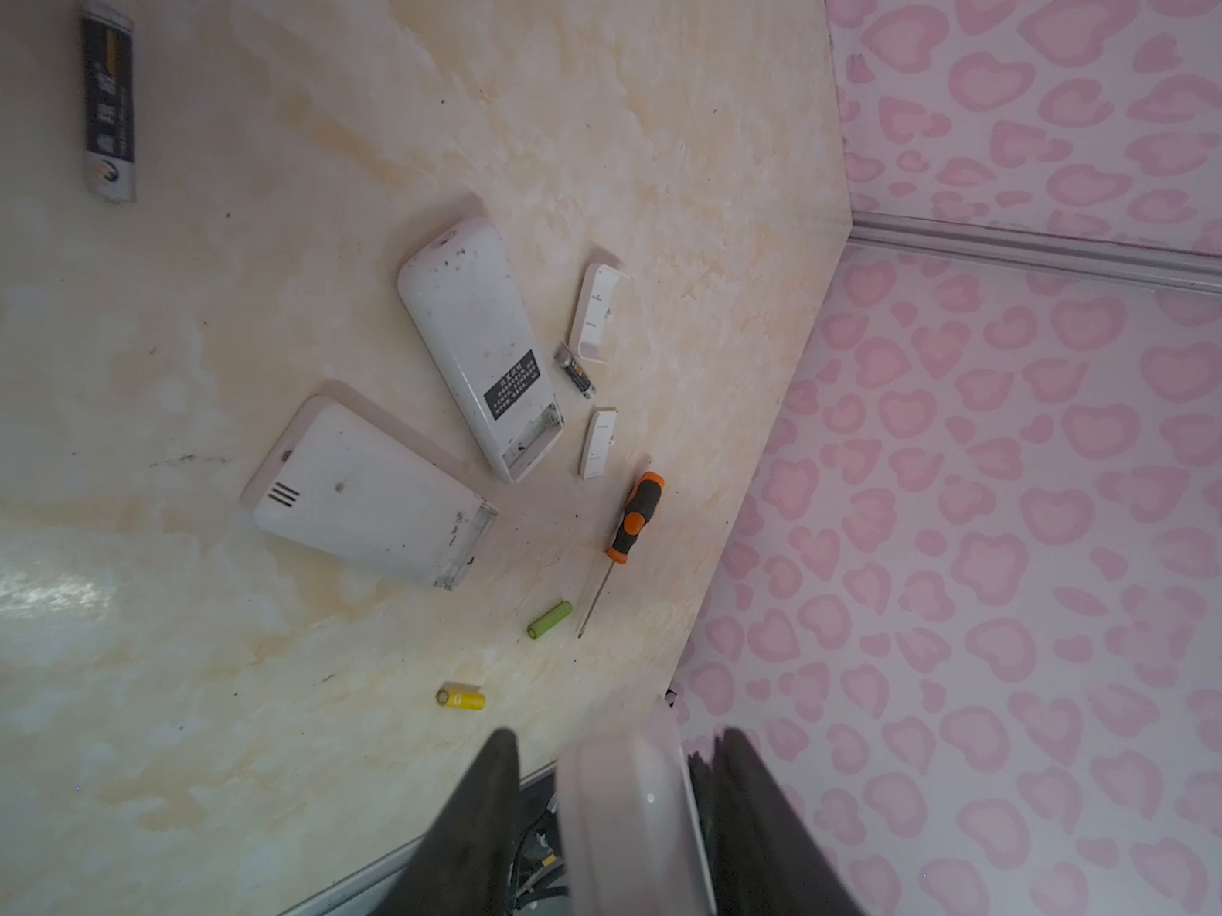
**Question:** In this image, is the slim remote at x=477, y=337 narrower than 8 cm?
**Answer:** Yes

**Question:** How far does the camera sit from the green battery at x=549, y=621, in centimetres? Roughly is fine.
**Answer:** 41 cm

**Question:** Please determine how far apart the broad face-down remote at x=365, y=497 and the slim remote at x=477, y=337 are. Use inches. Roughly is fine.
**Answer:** 3 in

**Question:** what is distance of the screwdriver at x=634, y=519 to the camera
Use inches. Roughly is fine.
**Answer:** 18 in

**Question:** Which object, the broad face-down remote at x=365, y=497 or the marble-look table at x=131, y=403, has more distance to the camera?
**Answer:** The broad face-down remote

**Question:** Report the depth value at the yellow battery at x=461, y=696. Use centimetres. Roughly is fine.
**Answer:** 34 cm

